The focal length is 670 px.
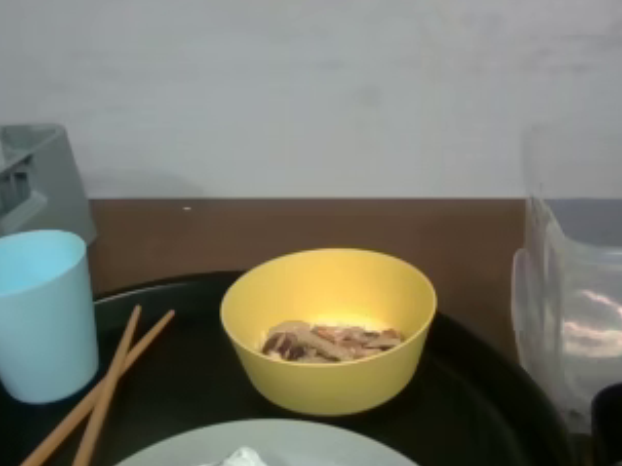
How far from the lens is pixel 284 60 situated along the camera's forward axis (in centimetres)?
59.9

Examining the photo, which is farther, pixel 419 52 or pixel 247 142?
pixel 247 142

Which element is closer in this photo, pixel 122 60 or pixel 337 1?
pixel 337 1

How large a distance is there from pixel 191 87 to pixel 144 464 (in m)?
0.399

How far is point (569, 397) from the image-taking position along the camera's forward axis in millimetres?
337

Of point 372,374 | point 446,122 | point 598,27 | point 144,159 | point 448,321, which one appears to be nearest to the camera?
point 372,374

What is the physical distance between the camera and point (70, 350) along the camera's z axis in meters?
0.371

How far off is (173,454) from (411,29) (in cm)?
40.3

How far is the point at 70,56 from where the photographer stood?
2.070 ft

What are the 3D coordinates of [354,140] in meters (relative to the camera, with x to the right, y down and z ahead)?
(0.038, -0.084, 0.621)

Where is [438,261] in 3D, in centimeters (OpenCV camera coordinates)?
(9.7, 2.3, 52.3)

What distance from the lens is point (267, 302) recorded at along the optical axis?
0.399 meters

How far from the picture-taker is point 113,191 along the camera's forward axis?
0.690 metres

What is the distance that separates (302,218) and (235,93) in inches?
5.19

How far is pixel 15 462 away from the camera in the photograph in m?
0.342

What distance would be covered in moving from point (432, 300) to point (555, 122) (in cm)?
29.3

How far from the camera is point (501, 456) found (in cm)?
32.9

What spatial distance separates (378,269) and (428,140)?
237 millimetres

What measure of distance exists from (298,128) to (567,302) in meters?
0.363

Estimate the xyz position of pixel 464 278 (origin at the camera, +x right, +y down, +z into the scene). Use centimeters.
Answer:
(11.3, 3.4, 50.1)

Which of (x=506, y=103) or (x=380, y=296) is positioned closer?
(x=380, y=296)

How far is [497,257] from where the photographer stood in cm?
52.5

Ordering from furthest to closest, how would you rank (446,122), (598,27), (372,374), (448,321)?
(446,122) → (598,27) → (448,321) → (372,374)
